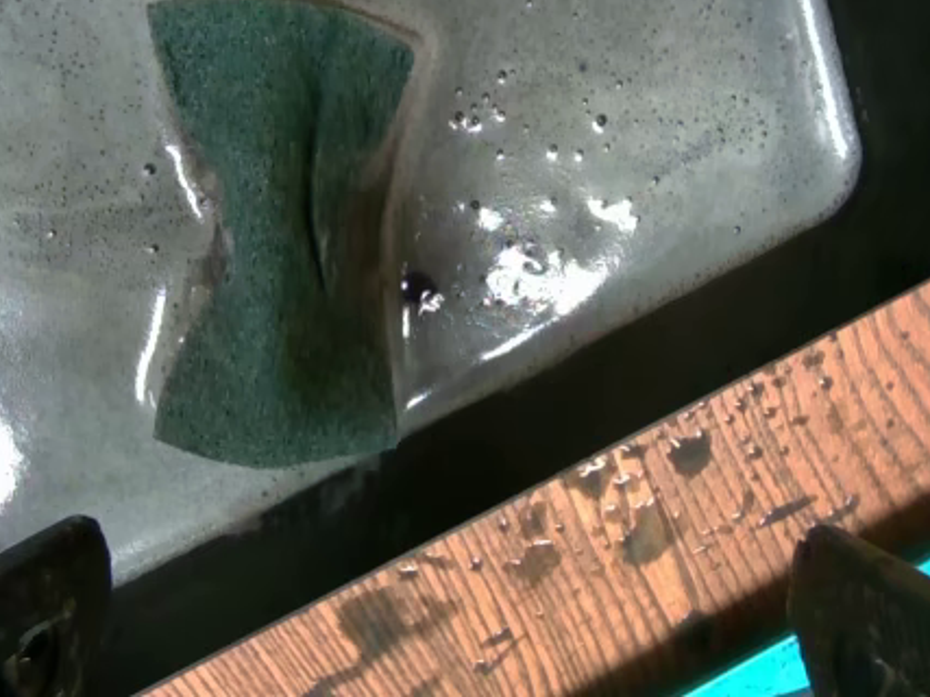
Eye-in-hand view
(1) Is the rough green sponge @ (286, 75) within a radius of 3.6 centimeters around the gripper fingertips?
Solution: No.
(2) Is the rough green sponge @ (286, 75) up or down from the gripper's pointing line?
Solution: Up.
